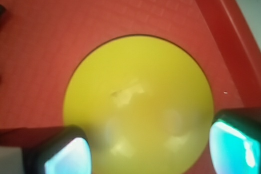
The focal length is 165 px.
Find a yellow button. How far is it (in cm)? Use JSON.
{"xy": [137, 94], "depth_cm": 7.3}
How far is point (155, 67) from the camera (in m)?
0.075
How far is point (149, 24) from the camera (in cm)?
11.5
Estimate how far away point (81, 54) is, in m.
0.110
